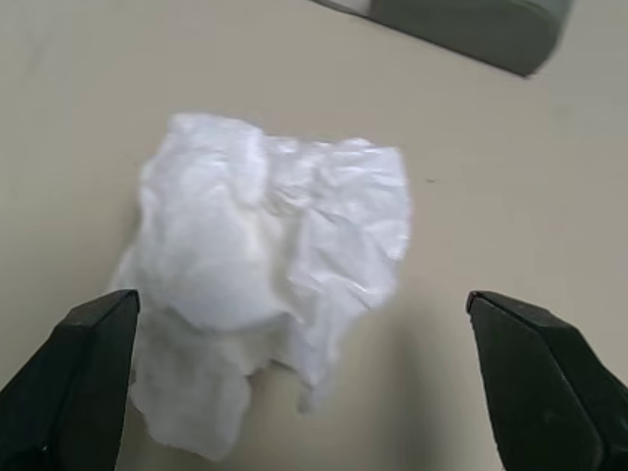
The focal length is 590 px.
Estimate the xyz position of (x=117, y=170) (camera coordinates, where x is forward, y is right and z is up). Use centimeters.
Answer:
(16.1, -5.5, 1.8)

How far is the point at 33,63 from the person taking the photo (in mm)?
173

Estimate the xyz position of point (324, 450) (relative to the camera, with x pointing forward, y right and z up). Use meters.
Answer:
(0.136, 0.002, -0.051)

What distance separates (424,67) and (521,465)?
0.401 feet

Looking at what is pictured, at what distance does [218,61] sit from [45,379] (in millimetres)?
122

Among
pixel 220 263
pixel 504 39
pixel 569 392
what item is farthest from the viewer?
pixel 504 39

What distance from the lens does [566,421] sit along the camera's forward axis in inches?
3.43

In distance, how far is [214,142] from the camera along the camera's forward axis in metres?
0.127

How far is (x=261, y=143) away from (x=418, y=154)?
0.058 meters

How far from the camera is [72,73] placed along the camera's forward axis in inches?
6.78

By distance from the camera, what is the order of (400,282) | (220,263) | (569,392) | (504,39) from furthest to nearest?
(504,39) > (400,282) > (220,263) > (569,392)

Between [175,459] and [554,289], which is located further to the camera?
[554,289]

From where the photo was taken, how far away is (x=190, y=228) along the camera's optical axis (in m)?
0.117

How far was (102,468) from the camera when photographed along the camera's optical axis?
0.087m

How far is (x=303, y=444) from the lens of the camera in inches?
5.37

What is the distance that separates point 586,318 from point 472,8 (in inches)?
3.78

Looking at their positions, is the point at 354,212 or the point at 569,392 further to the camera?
the point at 354,212

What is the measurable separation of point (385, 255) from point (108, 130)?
92 mm

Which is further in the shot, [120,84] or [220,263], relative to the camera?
[120,84]

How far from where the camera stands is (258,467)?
133 millimetres

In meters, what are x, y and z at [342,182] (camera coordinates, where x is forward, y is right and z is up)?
(0.127, 0.006, 0.011)

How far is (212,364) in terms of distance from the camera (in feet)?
0.376

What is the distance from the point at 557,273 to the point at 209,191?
0.096 metres
